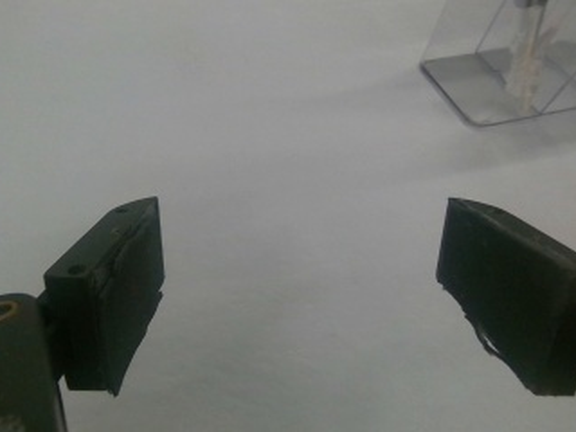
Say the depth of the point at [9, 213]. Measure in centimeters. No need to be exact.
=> Approx. 15cm
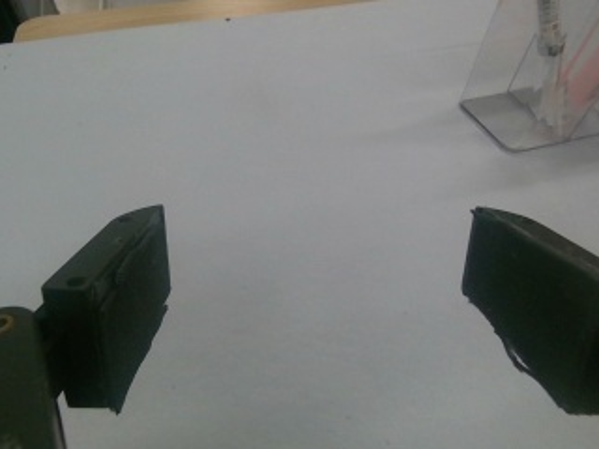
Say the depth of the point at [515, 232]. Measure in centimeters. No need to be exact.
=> Approx. 9cm
